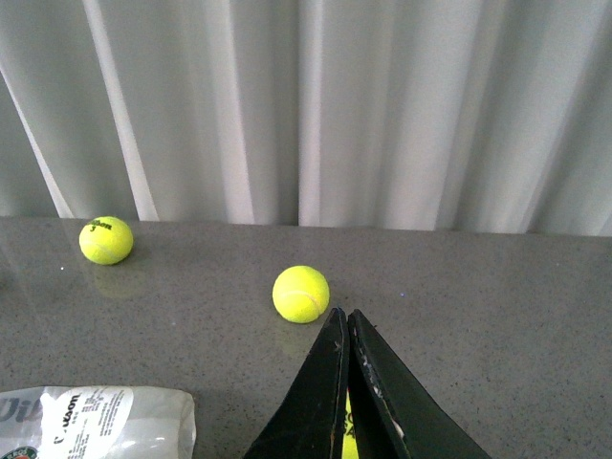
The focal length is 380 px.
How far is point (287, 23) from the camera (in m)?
0.508
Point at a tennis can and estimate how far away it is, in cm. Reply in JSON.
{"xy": [93, 421], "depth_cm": 26.2}
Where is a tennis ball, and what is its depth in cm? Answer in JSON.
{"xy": [299, 294], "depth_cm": 42.8}
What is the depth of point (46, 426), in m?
0.270
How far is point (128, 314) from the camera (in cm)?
47.1
